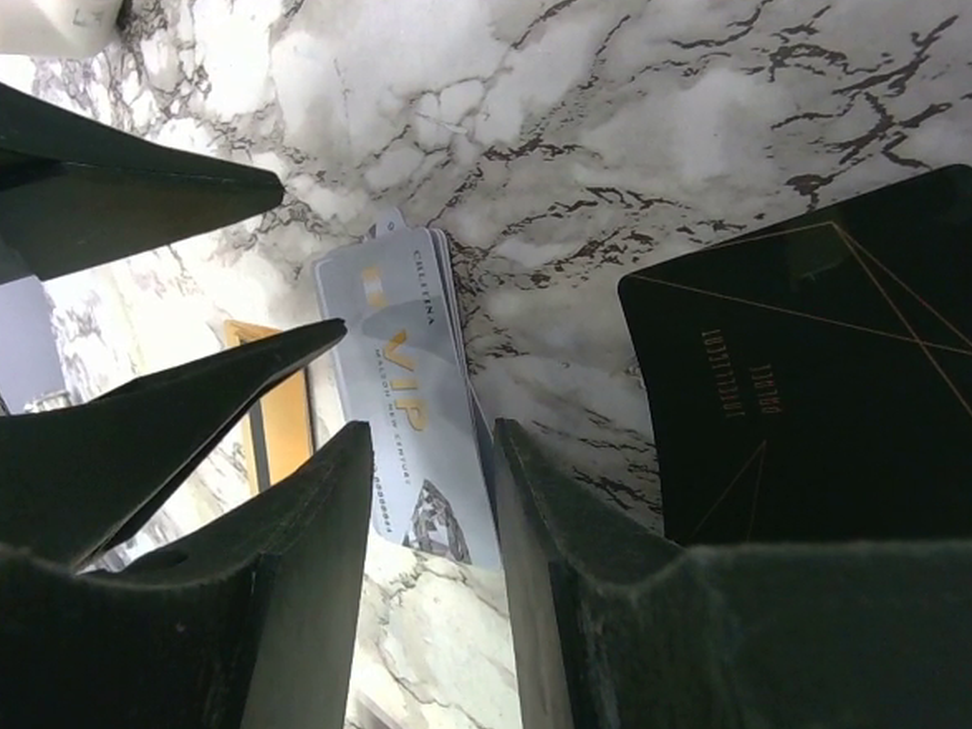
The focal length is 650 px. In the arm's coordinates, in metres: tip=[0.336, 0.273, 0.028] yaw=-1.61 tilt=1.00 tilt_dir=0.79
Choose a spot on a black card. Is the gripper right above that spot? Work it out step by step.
Black card: at (810, 347)
Spot straight below the gripper: (476, 420)
Gap right in the image ≈ 0.074 m
Gap up in the image ≈ 0.033 m
Image right, in the arm's axes = (cos(yaw), sin(yaw)) = (cos(-1.61), sin(-1.61)) = (-0.039, -0.999)
Image up, in the arm's axes = (-sin(yaw), cos(yaw)) = (0.999, -0.039)
Move = gap right · image right + gap up · image up = 0.074 · (-0.039, -0.999) + 0.033 · (0.999, -0.039) = (0.030, -0.075) m
New position = tip + move = (0.336, 0.273) + (0.030, -0.075) = (0.366, 0.198) m
Length of the move = √(0.030² + (-0.075)²) = 0.081 m
Lined up (within 0.02 m)? 0.081 ≥ 0.02, so no
